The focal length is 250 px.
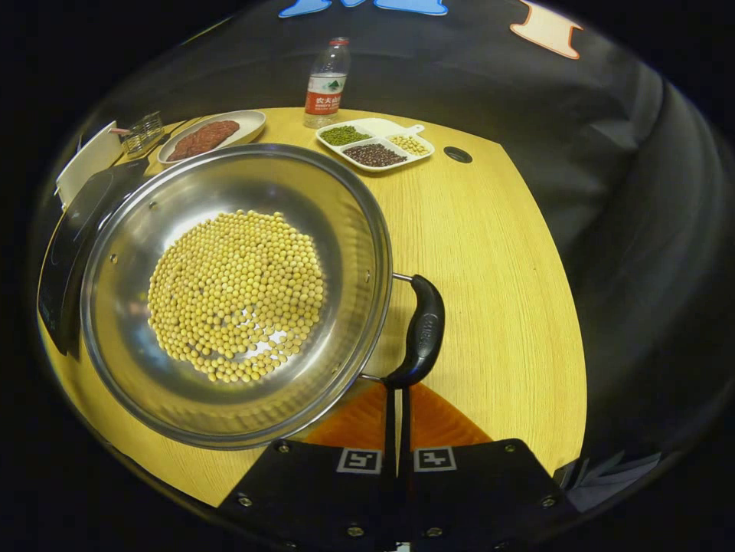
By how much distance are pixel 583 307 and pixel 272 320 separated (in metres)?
0.656

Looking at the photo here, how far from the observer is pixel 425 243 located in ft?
0.797

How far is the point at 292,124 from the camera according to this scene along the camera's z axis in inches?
14.19

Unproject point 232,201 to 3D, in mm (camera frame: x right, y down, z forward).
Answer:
(-140, -86, 214)

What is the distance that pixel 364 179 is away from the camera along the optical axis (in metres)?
0.288

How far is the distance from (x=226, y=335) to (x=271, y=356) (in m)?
0.041

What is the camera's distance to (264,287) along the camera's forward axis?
0.609 feet

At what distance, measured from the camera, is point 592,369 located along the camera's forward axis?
13.18 inches

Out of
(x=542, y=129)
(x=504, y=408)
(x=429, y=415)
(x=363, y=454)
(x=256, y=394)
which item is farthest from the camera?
(x=542, y=129)

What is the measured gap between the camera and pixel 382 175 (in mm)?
295

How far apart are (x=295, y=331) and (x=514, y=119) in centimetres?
60.3

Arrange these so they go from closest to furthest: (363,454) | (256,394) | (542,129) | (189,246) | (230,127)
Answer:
(363,454), (256,394), (189,246), (230,127), (542,129)

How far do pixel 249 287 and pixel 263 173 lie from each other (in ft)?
0.404

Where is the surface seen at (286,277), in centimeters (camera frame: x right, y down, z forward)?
(-6.6, 0.1, 19.2)

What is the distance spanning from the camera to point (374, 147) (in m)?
0.315

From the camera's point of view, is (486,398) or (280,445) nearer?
(280,445)

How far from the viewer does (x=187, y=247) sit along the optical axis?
192 millimetres

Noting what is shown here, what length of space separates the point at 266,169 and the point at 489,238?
0.256 meters

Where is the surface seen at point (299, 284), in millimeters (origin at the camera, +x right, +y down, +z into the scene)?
(-54, 7, 191)

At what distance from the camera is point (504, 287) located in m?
0.226

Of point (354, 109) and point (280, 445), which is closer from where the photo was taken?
point (280, 445)

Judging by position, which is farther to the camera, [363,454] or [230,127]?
[230,127]

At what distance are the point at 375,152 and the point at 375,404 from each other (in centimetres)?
33.8
